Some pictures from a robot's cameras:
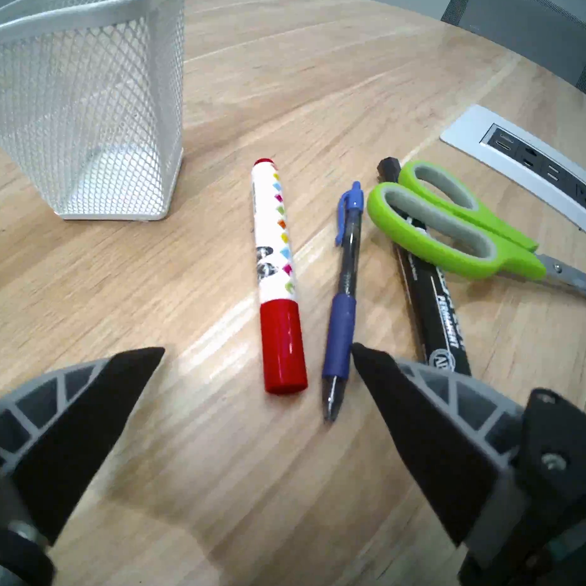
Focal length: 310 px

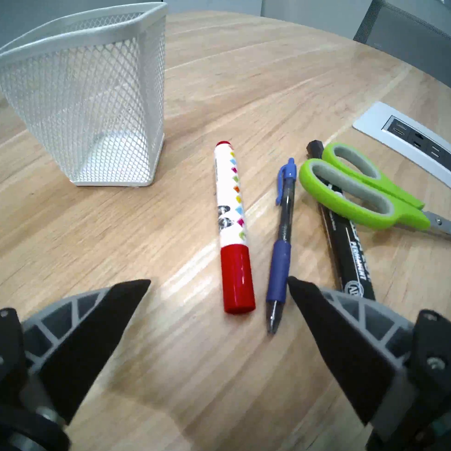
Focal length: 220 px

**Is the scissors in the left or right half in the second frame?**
right

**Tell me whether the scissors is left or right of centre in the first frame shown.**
right

